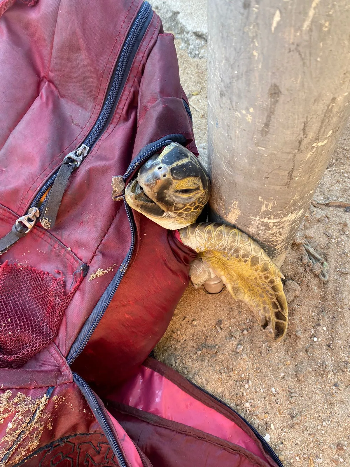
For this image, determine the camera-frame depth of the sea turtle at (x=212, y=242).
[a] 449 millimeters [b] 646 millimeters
a
